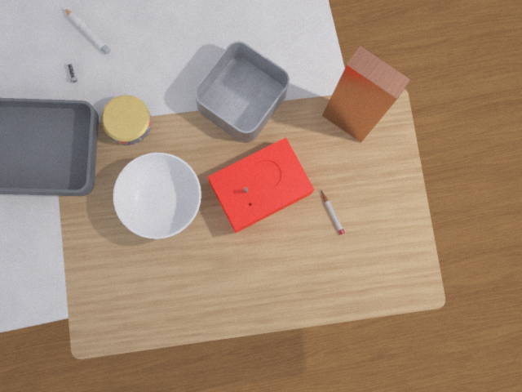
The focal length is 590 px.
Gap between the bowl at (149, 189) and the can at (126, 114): 1.6 inches
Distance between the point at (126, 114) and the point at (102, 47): 5.7 inches
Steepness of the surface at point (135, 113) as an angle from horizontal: 0 degrees
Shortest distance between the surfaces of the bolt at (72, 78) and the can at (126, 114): 3.1 inches
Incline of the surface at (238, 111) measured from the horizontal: 0 degrees
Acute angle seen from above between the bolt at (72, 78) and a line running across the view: 73 degrees
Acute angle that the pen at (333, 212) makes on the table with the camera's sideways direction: 65 degrees
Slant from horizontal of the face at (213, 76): 88 degrees
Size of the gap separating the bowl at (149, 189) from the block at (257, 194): 0.7 inches
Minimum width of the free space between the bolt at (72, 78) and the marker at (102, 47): 2.2 inches
